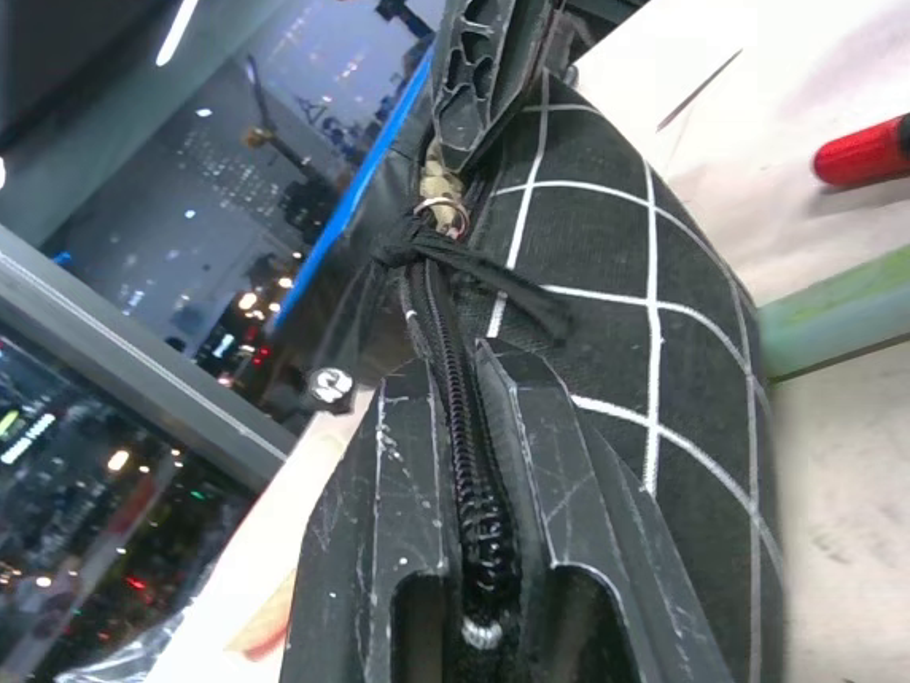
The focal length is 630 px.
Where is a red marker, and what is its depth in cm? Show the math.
Position in the image: (872, 155)
Opposite edges: (858, 132), (874, 180)
Size in pixels = sqrt((874 - 858)**2 + (180 - 132)**2) = 51 px
Actual size ~ 1.7 cm
Depth = focal length * actual size / size in pixels = 630 * 1.7 / 51 = 21.0 cm
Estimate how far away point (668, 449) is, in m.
0.117
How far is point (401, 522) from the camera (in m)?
0.062
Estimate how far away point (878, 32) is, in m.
0.258
